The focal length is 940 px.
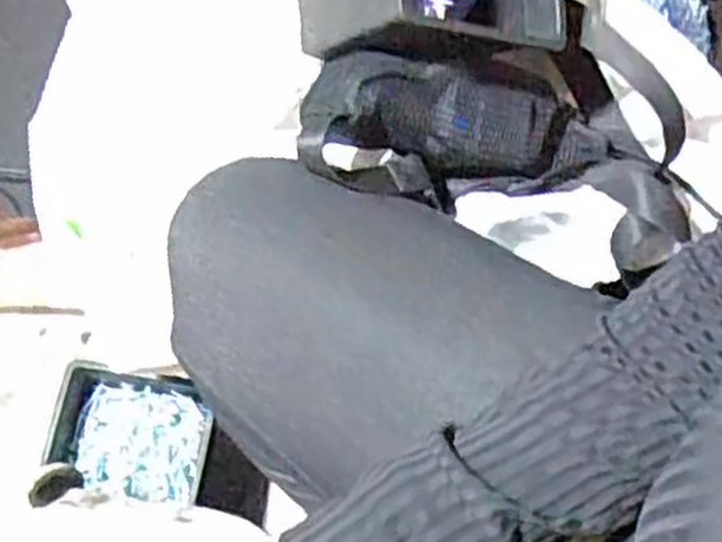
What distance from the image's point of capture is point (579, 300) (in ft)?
1.811

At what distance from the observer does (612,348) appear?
0.397m

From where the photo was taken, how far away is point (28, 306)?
0.925 metres

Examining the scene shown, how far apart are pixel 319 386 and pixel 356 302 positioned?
0.051 meters

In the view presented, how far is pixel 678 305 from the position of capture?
1.287 feet

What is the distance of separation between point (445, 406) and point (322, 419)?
7.1cm

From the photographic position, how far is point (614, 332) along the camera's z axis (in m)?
0.402

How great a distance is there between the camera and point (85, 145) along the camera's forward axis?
847 mm

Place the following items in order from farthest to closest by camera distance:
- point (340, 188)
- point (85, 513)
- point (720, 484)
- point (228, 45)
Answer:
point (228, 45) > point (85, 513) > point (340, 188) > point (720, 484)

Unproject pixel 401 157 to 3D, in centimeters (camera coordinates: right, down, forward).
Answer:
(2.5, -6.9, 57.2)

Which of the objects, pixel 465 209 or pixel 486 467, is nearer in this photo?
pixel 486 467

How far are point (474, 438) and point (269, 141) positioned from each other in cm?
49.8

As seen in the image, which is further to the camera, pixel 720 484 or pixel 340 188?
pixel 340 188

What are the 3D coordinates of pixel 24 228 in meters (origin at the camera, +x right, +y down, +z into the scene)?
(-0.330, -0.042, 0.915)

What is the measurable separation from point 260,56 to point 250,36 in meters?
0.022

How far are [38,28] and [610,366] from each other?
937 millimetres

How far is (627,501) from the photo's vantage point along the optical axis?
1.290 feet

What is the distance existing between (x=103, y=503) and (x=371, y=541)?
0.309 metres

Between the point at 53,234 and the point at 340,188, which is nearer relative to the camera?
the point at 340,188

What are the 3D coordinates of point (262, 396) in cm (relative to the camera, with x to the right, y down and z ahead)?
(-5.6, 7.1, 53.1)

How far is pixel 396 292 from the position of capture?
1.724 feet

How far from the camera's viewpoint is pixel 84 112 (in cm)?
82.8

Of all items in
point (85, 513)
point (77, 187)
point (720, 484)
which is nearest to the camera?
point (720, 484)
